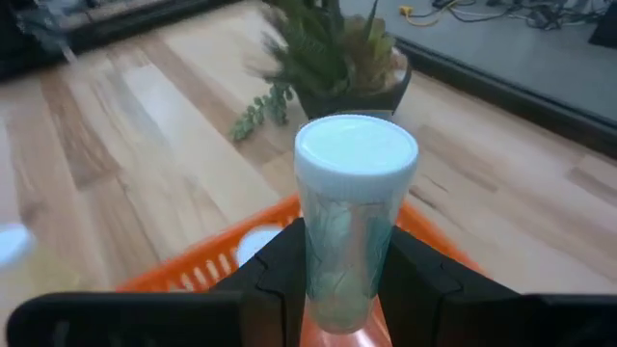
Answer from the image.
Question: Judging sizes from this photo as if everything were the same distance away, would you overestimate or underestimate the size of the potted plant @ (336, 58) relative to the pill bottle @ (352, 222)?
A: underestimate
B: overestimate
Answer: A

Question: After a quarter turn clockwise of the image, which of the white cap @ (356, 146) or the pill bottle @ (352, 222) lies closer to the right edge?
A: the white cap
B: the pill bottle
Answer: A

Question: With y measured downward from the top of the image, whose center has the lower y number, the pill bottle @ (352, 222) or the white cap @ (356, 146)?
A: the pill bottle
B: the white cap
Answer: B

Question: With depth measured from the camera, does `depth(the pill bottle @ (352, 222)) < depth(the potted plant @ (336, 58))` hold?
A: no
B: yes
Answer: B

